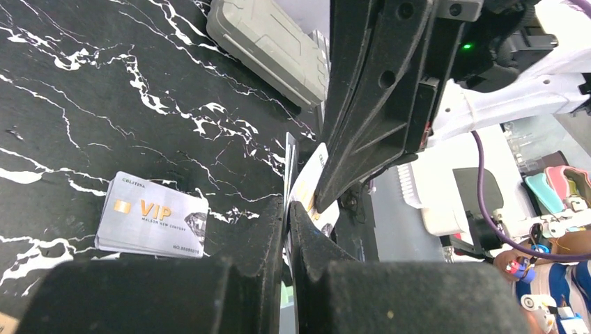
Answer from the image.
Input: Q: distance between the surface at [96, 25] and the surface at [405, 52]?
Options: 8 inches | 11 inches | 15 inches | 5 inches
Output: 11 inches
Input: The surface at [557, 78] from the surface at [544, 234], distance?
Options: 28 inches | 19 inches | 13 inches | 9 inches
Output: 28 inches
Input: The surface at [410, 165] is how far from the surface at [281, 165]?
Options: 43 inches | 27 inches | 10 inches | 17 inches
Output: 17 inches
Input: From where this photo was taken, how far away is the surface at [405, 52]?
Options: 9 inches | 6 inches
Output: 6 inches
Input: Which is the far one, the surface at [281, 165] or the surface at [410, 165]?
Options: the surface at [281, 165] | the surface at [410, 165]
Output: the surface at [410, 165]
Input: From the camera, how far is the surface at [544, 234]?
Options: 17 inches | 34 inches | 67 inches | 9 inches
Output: 34 inches
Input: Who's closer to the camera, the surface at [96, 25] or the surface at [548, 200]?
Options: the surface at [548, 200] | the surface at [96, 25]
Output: the surface at [96, 25]
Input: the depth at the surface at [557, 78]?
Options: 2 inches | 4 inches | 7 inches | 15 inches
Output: 15 inches
